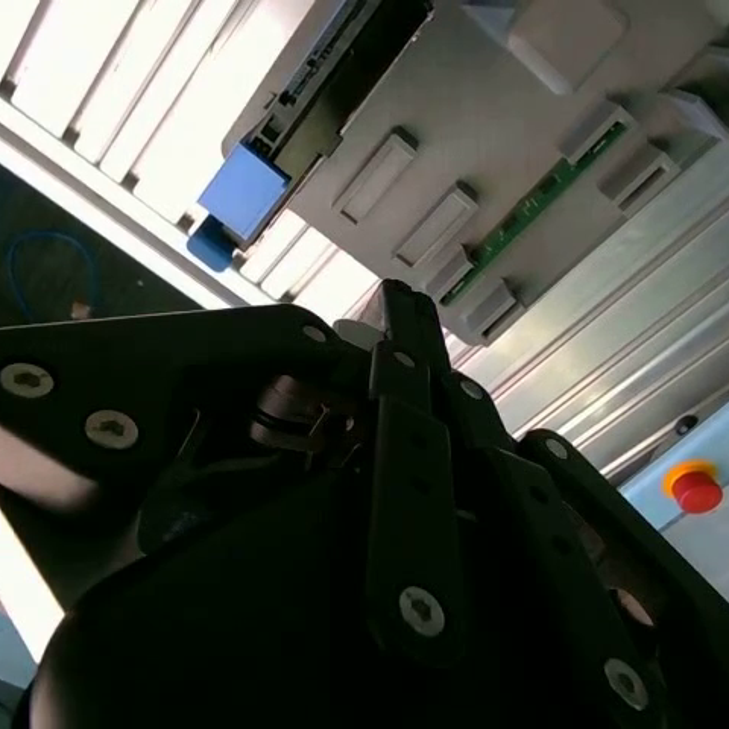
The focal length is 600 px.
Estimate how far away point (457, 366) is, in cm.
42.2
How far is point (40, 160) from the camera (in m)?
0.359
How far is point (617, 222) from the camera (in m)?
0.362
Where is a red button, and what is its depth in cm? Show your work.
Pixel: (696, 492)
Edge pixels: (688, 472), (707, 510)
Span in the image = sqrt((707 - 688)^2 + (510 - 472)^2) = 42 px
Physical span: about 2.8 cm
Distance = focal length * physical span / span in the image = 600 * 2.8 / 42 = 40.0 cm
